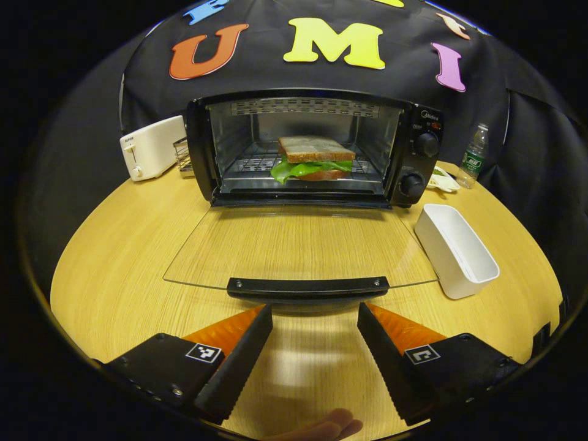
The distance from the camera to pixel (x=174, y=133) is 43.2 cm.
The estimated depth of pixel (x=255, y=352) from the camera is 9.8 cm.
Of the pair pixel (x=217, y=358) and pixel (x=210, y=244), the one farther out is pixel (x=210, y=244).
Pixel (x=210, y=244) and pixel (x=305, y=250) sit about 12.5 cm from each other.
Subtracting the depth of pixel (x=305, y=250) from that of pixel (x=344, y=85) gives 20.9 cm.
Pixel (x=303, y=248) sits 23.4 cm from the camera.
